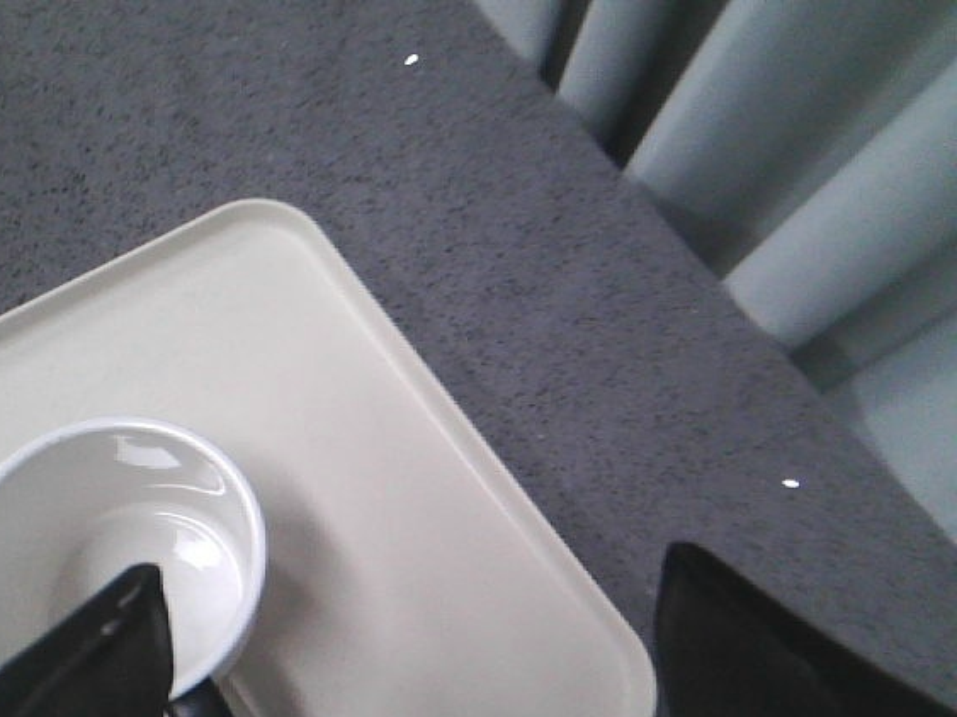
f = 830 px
forward gripper travel left to the mug: 18.4cm
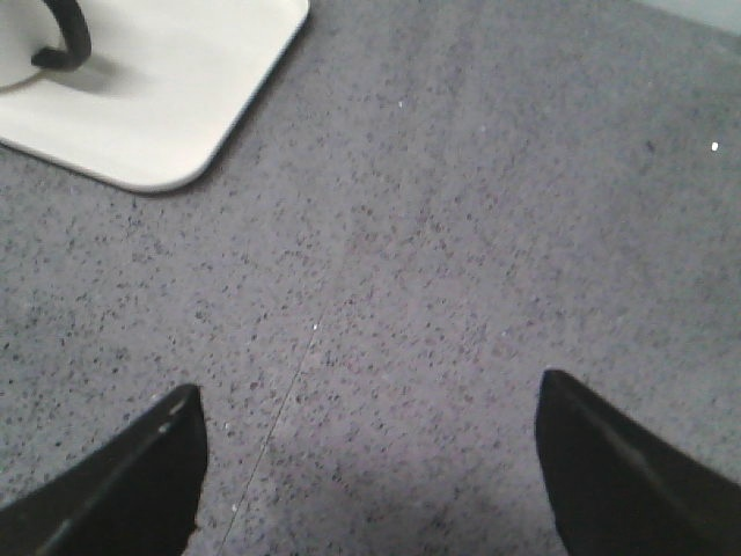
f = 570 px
forward gripper travel left to the mug: 24.9cm
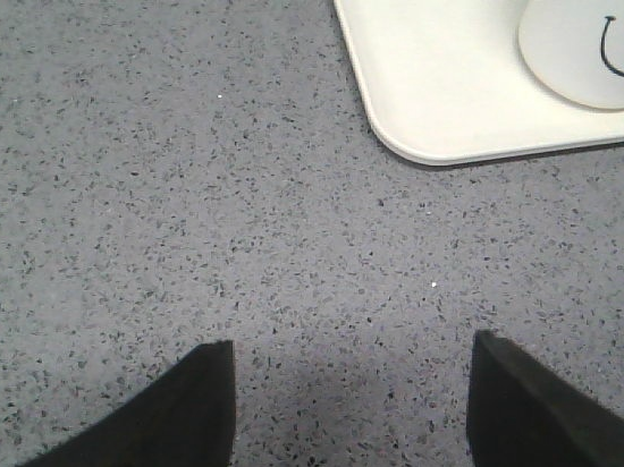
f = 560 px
forward gripper travel left to the mug at pixel (604,53): 19.6cm
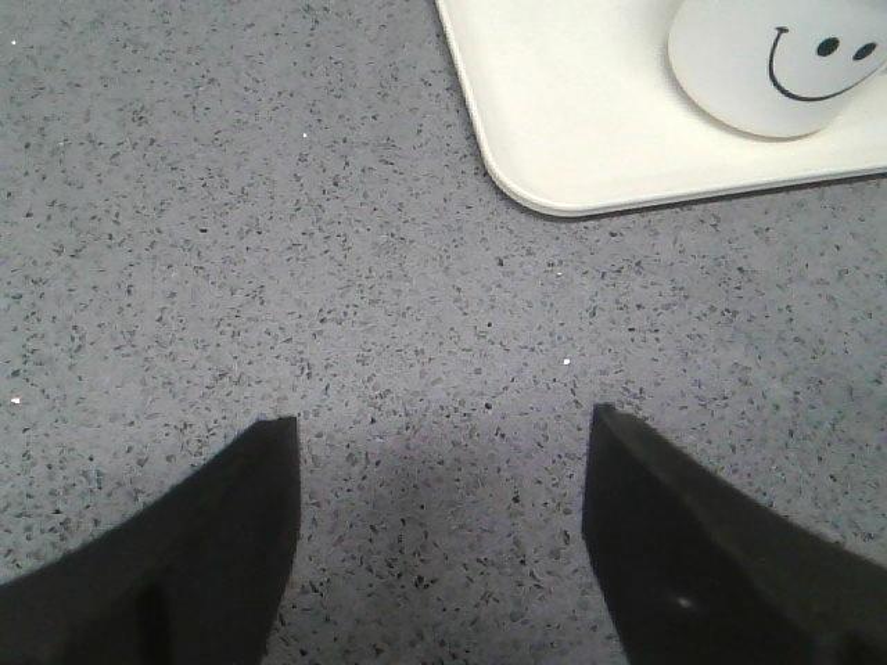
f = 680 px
forward gripper travel left to the mug: 19.0cm
